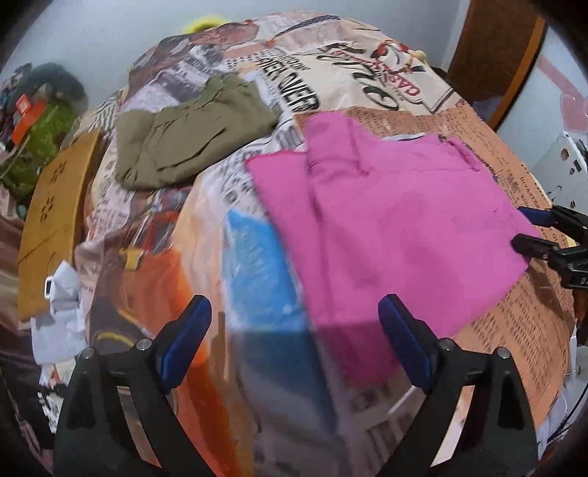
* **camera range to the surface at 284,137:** 253 millimeters
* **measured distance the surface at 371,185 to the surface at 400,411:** 139 millimeters
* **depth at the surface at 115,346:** 156 millimeters
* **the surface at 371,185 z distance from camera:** 142 millimeters
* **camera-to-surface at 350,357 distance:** 103 millimeters
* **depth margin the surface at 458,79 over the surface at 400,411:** 1214 millimeters
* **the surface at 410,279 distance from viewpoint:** 114 millimeters
